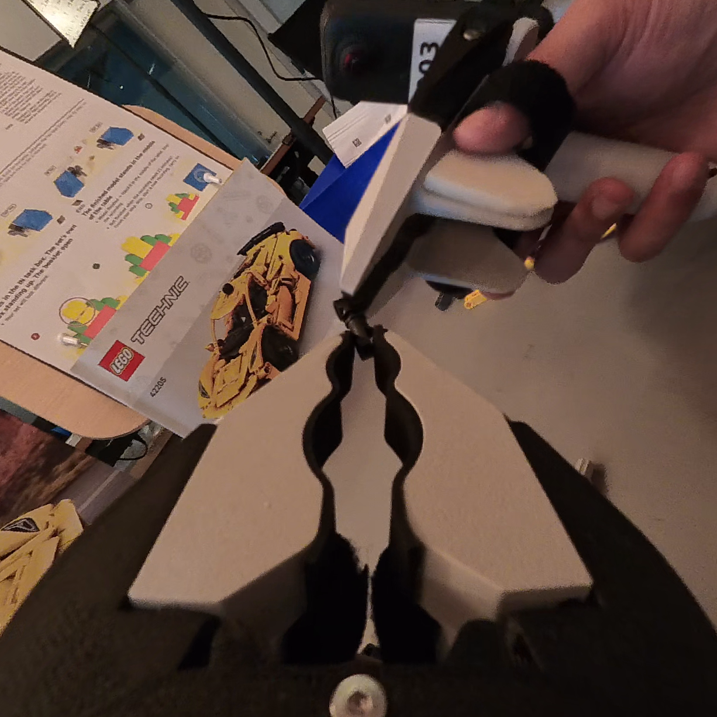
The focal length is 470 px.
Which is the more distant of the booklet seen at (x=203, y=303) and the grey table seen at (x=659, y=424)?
the booklet
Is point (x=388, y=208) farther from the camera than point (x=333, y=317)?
no
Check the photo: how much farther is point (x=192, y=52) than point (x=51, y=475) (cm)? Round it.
390cm
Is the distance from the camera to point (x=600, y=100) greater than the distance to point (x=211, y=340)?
no
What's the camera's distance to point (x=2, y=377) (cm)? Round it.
41cm
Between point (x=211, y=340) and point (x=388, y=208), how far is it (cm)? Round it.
31cm
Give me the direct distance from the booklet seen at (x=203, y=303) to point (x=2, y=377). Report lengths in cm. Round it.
18cm
